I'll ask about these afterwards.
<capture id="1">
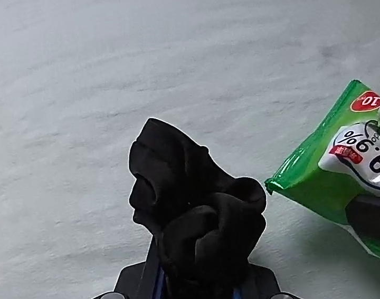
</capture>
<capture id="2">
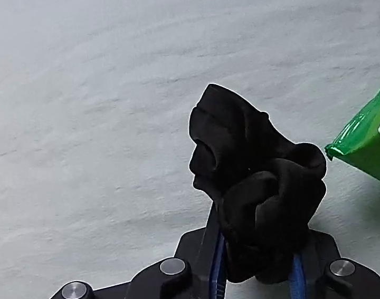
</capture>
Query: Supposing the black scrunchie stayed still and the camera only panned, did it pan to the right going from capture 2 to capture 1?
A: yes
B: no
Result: A: yes
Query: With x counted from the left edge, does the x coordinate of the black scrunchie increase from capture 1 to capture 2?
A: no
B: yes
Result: B: yes
